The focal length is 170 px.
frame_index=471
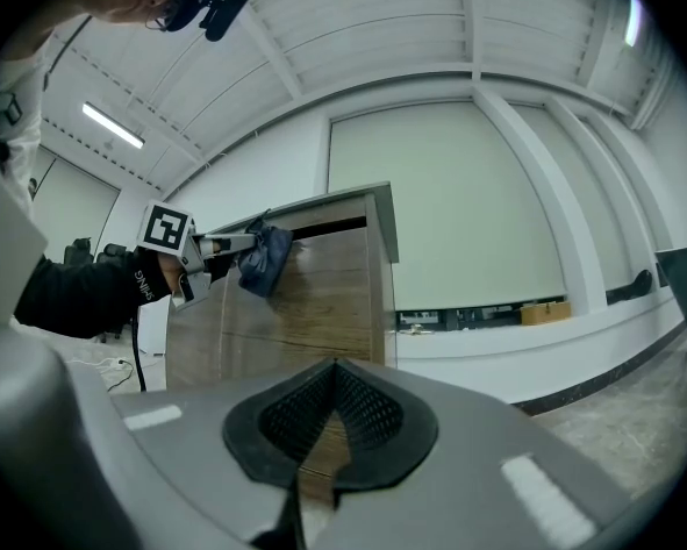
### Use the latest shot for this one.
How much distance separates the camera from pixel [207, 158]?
187 centimetres.

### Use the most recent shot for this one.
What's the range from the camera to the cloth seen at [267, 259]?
31 centimetres.

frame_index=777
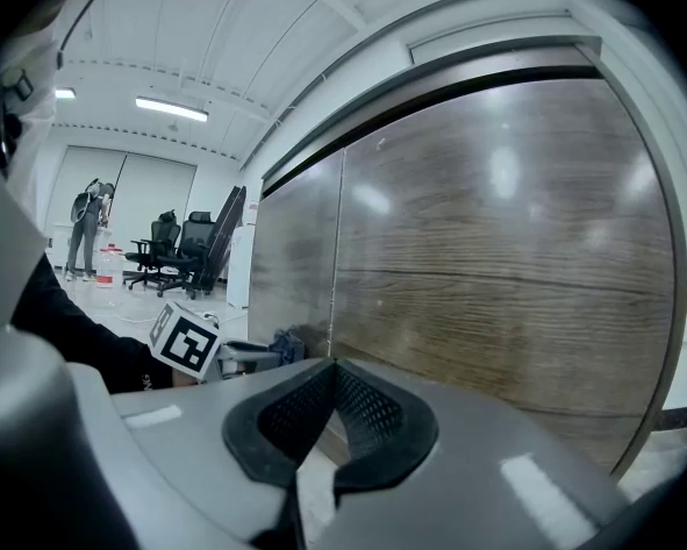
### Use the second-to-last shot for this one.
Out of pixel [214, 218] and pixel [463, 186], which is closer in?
Pixel [463, 186].

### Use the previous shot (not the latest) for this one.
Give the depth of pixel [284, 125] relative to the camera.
155 centimetres.

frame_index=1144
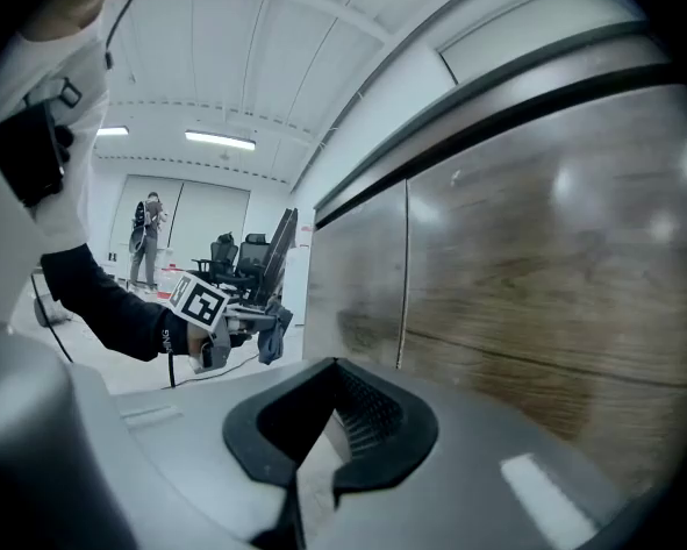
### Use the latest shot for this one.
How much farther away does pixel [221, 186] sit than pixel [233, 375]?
233 centimetres.

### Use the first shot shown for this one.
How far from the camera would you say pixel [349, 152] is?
133 centimetres.

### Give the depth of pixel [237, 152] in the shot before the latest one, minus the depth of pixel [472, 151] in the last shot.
267 centimetres.

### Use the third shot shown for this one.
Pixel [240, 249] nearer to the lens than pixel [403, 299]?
No.

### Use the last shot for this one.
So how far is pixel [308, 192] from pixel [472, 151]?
293 centimetres.

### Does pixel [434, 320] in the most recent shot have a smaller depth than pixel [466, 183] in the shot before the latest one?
No.

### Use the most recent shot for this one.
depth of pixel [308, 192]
270 centimetres.

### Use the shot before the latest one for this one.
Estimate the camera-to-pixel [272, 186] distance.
45 centimetres.

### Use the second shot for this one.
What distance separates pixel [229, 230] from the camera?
221 centimetres.

